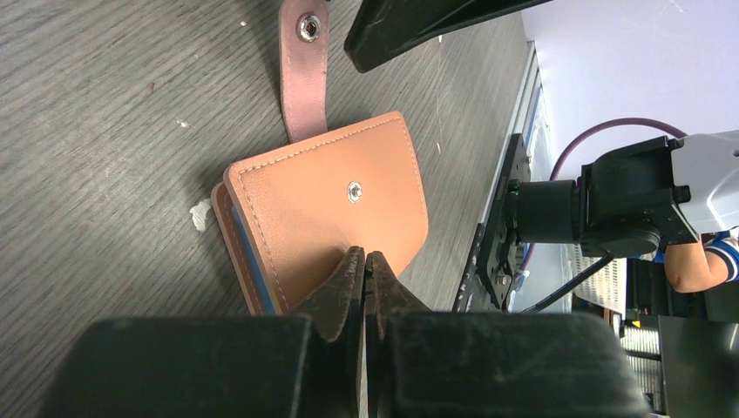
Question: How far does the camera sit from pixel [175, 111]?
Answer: 11 cm

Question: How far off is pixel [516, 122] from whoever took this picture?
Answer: 45 cm

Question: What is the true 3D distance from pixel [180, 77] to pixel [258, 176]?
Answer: 4 cm

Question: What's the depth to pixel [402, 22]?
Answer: 12 cm

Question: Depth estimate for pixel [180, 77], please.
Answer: 11 cm

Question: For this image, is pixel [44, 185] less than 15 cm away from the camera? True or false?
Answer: true

